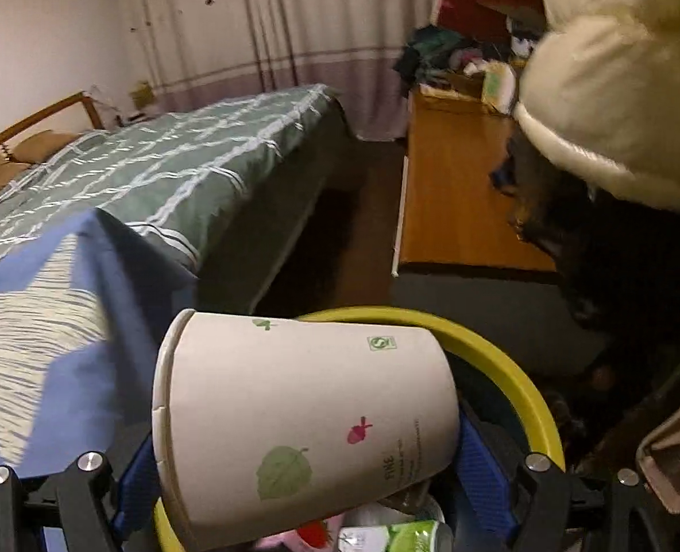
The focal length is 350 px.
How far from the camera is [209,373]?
0.087 meters

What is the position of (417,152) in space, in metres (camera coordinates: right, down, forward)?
(0.205, -0.323, 0.867)

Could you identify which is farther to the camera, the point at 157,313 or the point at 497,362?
the point at 157,313

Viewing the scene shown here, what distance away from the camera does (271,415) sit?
3.32 inches

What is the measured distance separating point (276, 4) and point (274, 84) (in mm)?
717

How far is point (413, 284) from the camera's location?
1.705 feet

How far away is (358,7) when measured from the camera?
2.077 meters

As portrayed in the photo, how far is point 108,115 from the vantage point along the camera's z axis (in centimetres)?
246.5

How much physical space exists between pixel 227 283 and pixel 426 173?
1.778 ft

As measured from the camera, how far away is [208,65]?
8.217ft

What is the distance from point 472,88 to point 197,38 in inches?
93.52

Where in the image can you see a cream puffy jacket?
(662,66)

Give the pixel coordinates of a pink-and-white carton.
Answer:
[300, 548]

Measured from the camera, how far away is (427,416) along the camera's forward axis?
9.3 centimetres

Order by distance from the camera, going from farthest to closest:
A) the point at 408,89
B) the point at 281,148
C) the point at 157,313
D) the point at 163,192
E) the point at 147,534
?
the point at 408,89 → the point at 281,148 → the point at 163,192 → the point at 157,313 → the point at 147,534

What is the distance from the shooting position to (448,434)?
0.096 meters

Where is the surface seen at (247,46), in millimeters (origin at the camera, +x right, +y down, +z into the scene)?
(-716, -1913, 2388)

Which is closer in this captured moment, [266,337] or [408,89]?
[266,337]

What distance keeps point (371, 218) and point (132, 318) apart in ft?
5.445

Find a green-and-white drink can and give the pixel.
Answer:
[392,551]
